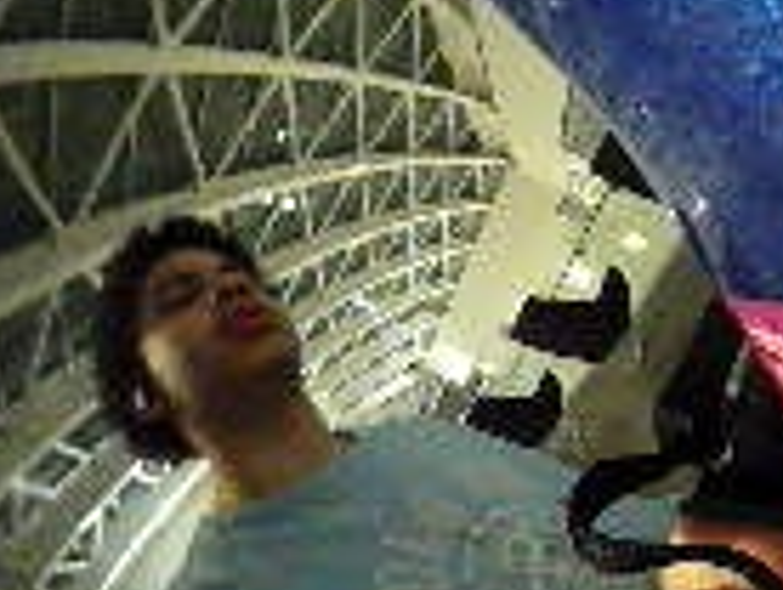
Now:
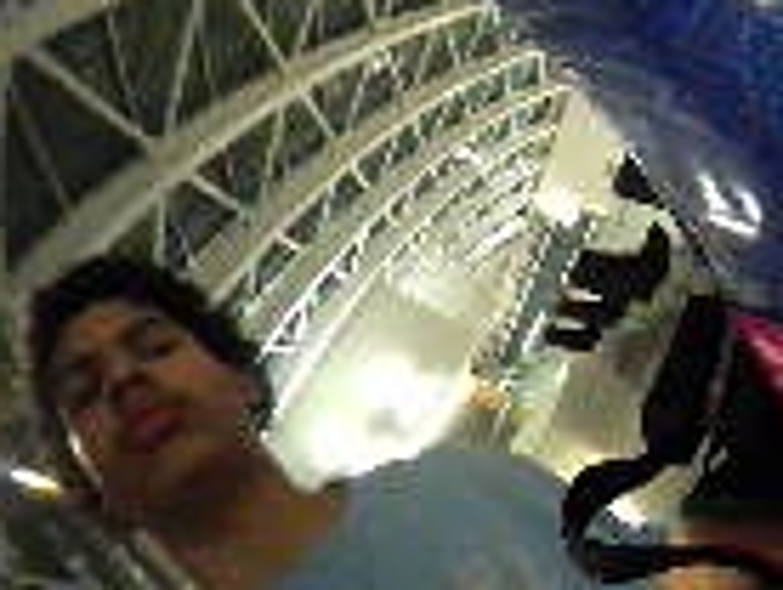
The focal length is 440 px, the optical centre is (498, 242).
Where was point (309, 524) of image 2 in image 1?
[321, 466]
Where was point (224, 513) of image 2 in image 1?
[261, 443]
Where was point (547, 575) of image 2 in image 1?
[502, 503]
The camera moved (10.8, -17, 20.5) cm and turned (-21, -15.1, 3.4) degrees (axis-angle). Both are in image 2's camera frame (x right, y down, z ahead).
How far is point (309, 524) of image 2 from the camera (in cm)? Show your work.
Same point in image 1: (321, 466)
Lens distortion: too large to triangulate
Estimated depth ≈ 32.3 cm
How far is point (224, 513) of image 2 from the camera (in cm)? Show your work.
Same point in image 1: (261, 443)
Lens distortion: too large to triangulate
Estimated depth ≈ 28.6 cm
